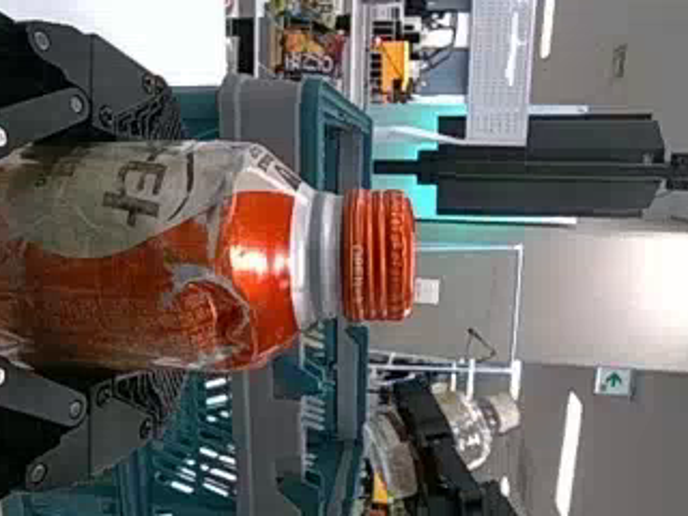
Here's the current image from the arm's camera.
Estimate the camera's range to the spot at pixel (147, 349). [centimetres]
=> roughly 13.0 centimetres
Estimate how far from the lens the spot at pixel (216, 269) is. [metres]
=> roughly 0.116 metres
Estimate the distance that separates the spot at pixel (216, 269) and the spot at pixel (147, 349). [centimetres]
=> roughly 3.5 centimetres
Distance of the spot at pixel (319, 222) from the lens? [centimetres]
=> roughly 12.7 centimetres
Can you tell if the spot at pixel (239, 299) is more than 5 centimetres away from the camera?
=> yep
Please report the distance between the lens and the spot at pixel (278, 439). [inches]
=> roughly 11.7 inches
